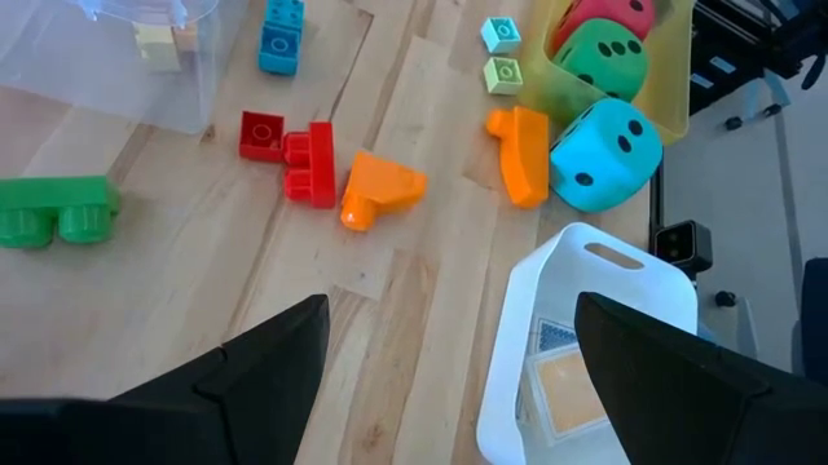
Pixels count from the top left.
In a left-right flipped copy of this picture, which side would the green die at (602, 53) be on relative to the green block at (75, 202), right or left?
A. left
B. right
A
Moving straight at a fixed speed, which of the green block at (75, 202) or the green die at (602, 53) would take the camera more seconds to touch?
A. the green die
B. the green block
A
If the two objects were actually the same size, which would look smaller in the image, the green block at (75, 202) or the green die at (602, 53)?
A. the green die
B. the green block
A
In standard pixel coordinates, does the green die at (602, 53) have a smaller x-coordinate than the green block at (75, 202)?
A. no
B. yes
A
